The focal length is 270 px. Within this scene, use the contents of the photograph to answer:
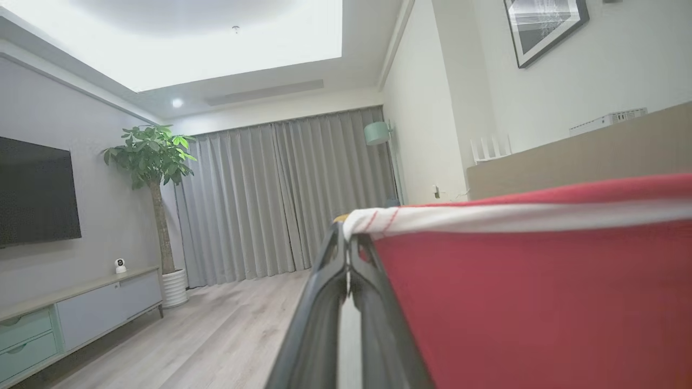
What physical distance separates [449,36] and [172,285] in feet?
11.145

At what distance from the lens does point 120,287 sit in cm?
206.1

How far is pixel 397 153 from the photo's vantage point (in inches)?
132.69

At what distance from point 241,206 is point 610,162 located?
11.798 feet

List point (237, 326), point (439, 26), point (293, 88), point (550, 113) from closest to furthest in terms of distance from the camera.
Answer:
1. point (550, 113)
2. point (439, 26)
3. point (237, 326)
4. point (293, 88)

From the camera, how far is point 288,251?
3.626 meters

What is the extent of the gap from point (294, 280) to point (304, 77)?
8.048ft

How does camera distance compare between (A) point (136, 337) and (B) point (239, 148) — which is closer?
(A) point (136, 337)

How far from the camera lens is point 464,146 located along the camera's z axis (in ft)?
5.718

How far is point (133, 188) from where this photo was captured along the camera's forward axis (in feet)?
9.046

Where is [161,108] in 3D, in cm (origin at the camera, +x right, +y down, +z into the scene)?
(-233.6, -123.5, 328.9)

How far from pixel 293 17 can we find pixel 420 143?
157.7cm

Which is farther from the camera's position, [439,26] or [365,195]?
[365,195]

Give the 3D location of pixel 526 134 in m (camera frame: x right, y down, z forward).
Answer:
(1.035, -0.407, 1.494)

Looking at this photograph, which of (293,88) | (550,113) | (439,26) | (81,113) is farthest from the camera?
(293,88)

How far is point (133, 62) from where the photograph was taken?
2.381 meters

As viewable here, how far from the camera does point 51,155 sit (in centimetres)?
190.3

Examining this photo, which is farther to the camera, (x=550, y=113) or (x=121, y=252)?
(x=121, y=252)

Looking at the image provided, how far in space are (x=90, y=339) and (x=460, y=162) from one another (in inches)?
110.05

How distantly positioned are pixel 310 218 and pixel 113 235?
2.108 metres

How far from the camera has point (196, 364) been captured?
4.989 ft

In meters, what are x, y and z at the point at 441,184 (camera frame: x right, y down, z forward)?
(0.778, -0.172, 2.154)

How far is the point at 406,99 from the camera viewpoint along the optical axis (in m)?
2.640
